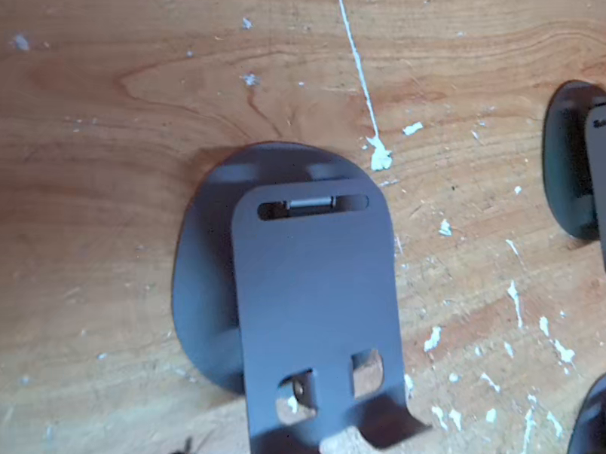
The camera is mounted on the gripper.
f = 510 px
Check: the folded purple phone stand at (313, 300) nearer than 9cm to camera? Reply YES or NO.
=> NO
Looking at this photo, what's the depth of point (327, 363) (cm)? No need to be exact.
=> 17cm
Find the real distance, not the image one, between the folded purple phone stand at (313, 300) and point (589, 88). Report lengths in cm. No need to be exact.
=> 21cm
Guess how far point (351, 266) is from the lens. Report lengths in cm. No need to be exact.
=> 17cm
How far does the camera sit from point (589, 88) (cm)? No need to be exact.
=> 26cm
please estimate depth for point (303, 318)
Report lengths in cm. No need to be exact.
=> 17cm
So is point (362, 287) further from the camera than 30cm, would you say? Reply YES or NO.
=> NO
Q: distance between point (249, 354) and point (322, 278) (cm)? No need to be exact.
=> 3cm
